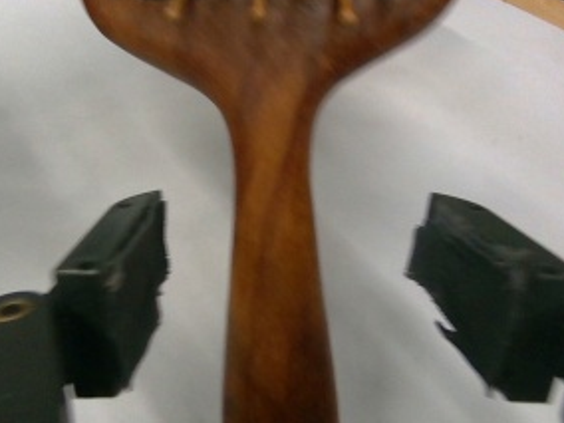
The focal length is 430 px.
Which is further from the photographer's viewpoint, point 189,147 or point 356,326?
point 189,147

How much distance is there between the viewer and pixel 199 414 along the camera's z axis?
0.162m

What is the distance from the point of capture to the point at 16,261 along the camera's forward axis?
189 mm

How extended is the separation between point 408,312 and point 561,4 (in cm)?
38.6

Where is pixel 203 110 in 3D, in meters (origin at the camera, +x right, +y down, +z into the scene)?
(-0.048, -0.062, 0.259)

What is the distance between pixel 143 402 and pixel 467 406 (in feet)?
0.411

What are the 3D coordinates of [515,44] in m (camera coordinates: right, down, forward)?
(0.175, -0.126, 0.334)

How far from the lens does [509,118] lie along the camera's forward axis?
0.282 metres

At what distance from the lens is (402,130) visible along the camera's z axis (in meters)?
0.266

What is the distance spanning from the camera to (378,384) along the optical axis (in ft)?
0.578

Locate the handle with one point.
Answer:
[275, 290]

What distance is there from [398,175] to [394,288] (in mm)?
70

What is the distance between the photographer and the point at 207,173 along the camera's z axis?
23.0cm

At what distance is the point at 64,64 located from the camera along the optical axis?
0.273 metres

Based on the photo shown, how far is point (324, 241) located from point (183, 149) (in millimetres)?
94

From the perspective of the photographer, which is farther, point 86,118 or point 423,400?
point 86,118

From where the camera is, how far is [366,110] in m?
0.273
